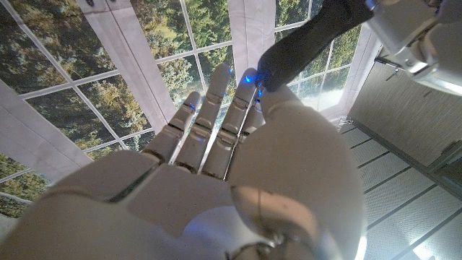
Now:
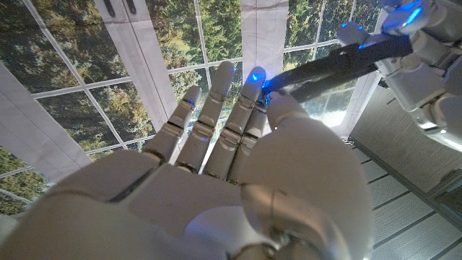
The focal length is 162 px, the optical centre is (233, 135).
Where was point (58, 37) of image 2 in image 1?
[37, 33]
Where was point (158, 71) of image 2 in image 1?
[146, 62]
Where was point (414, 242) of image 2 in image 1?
[415, 215]
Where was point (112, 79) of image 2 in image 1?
[100, 74]
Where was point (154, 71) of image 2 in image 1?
[142, 62]
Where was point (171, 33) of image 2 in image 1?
[155, 20]
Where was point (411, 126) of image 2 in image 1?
[411, 100]
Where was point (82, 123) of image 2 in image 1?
[75, 121]
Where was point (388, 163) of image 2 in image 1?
[388, 141]
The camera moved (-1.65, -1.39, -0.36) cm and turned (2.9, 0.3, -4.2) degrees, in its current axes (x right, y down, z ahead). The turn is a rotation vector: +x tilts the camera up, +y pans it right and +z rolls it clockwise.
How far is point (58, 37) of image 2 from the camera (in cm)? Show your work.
In image 1: (37, 33)
Lens distortion: small, but non-square pixels can throw off triangulation
Depth ≈ 35.6 cm
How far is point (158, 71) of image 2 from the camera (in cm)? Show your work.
In image 1: (146, 62)
Lens distortion: small, but non-square pixels can throw off triangulation
Depth ≈ 45.7 cm
